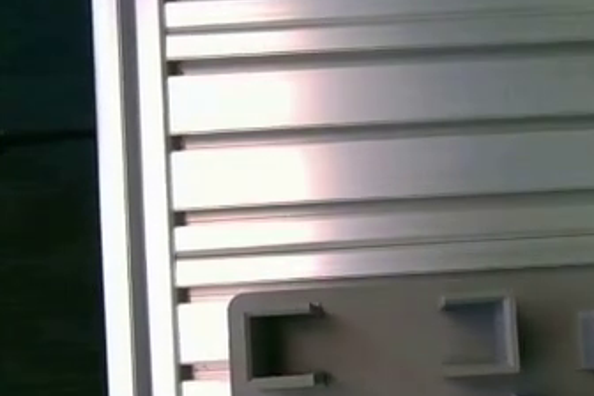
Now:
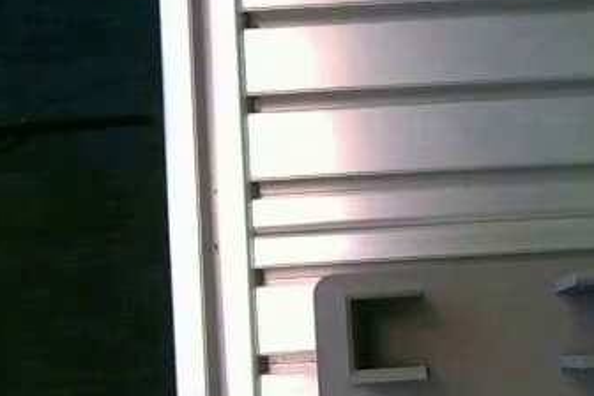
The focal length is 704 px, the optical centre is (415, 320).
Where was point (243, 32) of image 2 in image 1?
[167, 79]
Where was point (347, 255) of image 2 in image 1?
[261, 275]
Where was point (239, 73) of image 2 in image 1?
[164, 115]
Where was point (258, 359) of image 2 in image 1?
[181, 368]
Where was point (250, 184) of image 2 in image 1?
[173, 213]
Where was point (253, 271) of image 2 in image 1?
[176, 290]
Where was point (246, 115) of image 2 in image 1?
[170, 153]
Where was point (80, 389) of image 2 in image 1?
[58, 391]
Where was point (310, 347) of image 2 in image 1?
[224, 357]
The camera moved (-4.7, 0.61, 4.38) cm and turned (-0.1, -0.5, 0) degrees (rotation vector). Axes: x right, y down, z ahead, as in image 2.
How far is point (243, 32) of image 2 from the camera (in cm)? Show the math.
In image 1: (167, 79)
Lens distortion: small
Corrected for the turn = (167, 79) rotated by (0.1, 0.5, 0) degrees = (174, 78)
Disparity in x = 174 - 243 = -69 px
Pixels from centre = 174 - 415 = -241 px
Depth = (focal length · move right - pixels from centre · move ahead) / disparity = (704 · (-4.7) - (-241) · 4.38) / (-69) = (-3308.8 - (-1055.58)) / (-69) = -2253.22 / (-69) = 32.7 cm
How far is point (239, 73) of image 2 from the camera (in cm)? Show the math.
In image 1: (164, 115)
Lens distortion: small
Corrected for the turn = (164, 115) rotated by (0.1, 0.5, 0) degrees = (171, 114)
Disparity in x = 171 - 239 = -68 px
Pixels from centre = 171 - 415 = -244 px
Depth = (focal length · move right - pixels from centre · move ahead) / disparity = (704 · (-4.7) - (-244) · 4.38) / (-68) = (-3308.8 - (-1068.72)) / (-68) = -2240.08 / (-68) = 32.9 cm
